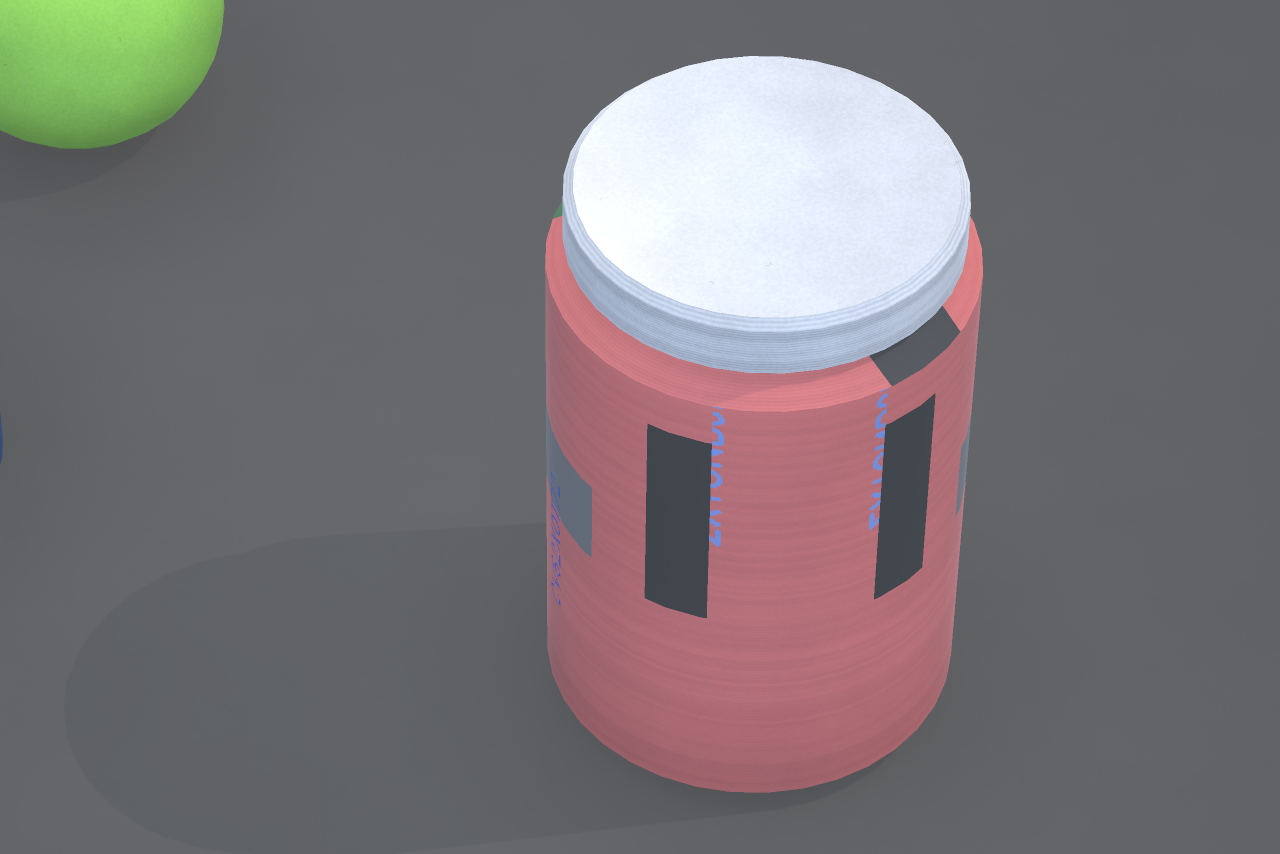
Give an estimate of the distance between the jar at pixel [757, 421] and the spot at [383, 609]. (Unit: cm) A rough figure will do. Just the number.

15

How far do you reckon the spot at [158, 616] is from the spot at [878, 396]? (Unit: cm) A rough figure will do. Just the number.

20

How far is the spot at [158, 616] from where the picture was taken? (Unit: cm) A rough figure will do. Just the number.

104

If I'm looking through this camera, how far away is the jar at pixel [757, 421]? (Unit: cm) A rough figure will do. Just the number.

92

